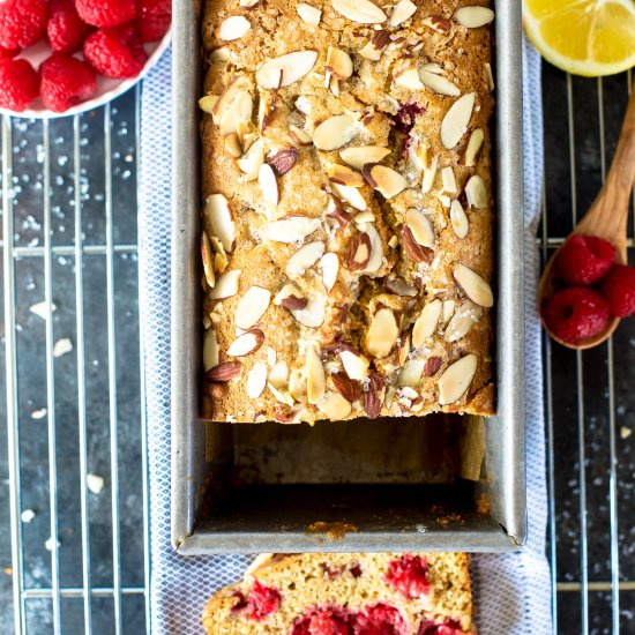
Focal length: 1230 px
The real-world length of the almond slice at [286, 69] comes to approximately 2.1 centimeters.
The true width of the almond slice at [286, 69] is 1.0 centimeters.
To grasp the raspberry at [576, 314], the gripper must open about 2.1 centimeters.
